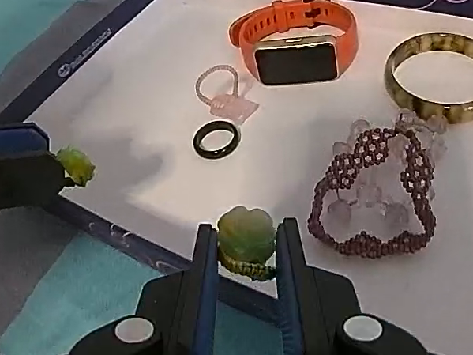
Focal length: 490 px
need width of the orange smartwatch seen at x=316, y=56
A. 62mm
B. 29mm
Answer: A
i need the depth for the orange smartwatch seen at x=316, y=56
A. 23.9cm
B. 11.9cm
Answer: A
